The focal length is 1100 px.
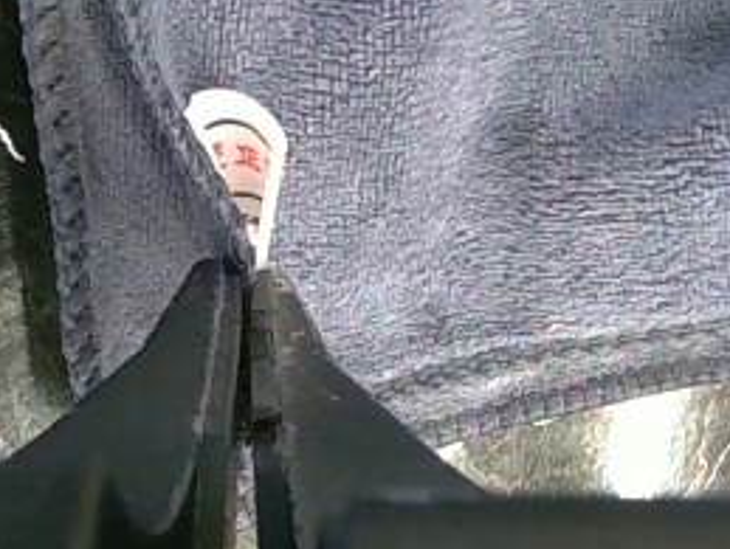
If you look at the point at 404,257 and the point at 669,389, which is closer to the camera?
the point at 404,257

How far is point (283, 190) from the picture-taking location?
0.511 ft

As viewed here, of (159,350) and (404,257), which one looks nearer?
(159,350)

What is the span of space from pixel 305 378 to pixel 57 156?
0.056 m

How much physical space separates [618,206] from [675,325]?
3.1 centimetres

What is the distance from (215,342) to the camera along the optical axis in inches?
4.46

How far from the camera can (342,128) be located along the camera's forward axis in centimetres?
15.3

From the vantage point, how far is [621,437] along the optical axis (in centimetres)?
23.5

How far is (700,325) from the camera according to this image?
0.634 feet

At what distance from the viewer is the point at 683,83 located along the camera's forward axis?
171mm

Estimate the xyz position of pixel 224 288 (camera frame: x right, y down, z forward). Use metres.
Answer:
(-0.017, 0.002, 0.133)

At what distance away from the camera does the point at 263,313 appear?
0.407 ft

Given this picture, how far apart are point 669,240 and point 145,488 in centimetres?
11.7

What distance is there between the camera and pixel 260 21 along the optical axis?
0.143 metres

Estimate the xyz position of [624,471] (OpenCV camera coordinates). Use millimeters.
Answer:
(54, 41, 242)

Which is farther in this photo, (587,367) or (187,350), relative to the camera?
(587,367)

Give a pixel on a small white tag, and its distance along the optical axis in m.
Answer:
(238, 153), 0.146 m
